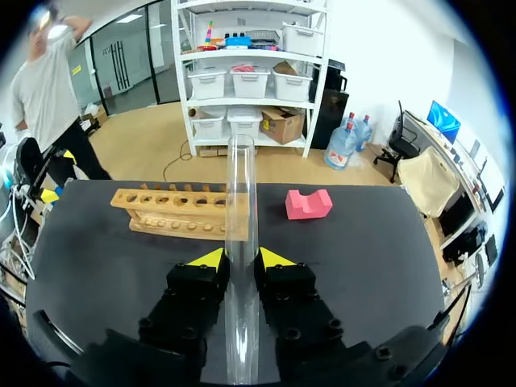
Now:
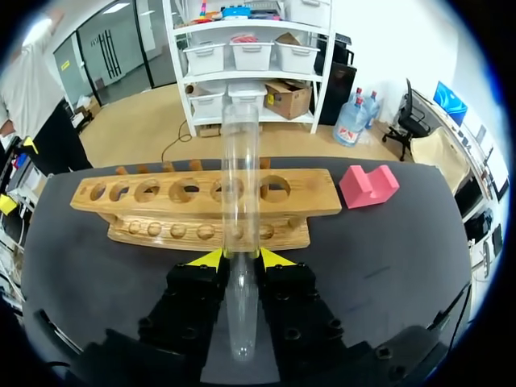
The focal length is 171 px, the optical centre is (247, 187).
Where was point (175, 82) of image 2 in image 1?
[179, 100]
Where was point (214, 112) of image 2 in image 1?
[213, 134]
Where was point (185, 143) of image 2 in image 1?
[186, 161]
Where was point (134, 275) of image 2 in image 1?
[144, 251]
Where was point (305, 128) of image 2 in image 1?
[298, 152]
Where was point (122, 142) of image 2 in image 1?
[127, 154]
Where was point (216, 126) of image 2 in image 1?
[215, 147]
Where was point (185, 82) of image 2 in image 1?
[189, 105]
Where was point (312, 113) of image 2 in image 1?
[304, 137]
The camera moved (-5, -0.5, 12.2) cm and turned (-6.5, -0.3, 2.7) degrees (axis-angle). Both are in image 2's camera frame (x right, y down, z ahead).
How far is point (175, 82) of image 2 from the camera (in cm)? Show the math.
Same point in image 1: (179, 100)
Lens distortion: too large to triangulate
Depth by eye ~ 254.0 cm
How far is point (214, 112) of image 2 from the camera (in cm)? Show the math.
Same point in image 1: (213, 134)
Lens distortion: too large to triangulate
Depth by eye ~ 133.0 cm
